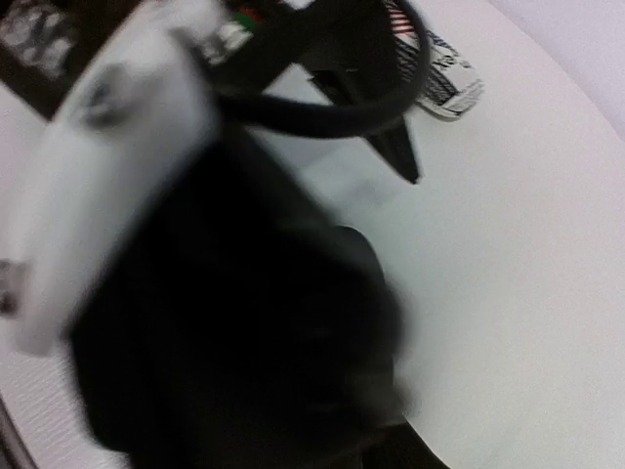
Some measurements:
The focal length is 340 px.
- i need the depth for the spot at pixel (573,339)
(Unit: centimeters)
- 19.1 centimeters
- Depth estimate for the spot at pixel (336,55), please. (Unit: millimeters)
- 88 millimeters
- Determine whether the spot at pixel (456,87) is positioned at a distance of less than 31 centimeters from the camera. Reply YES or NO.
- YES
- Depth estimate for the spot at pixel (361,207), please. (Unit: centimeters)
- 19.8 centimeters
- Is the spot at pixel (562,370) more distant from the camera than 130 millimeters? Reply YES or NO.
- YES
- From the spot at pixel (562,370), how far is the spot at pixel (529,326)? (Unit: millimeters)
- 49 millimeters
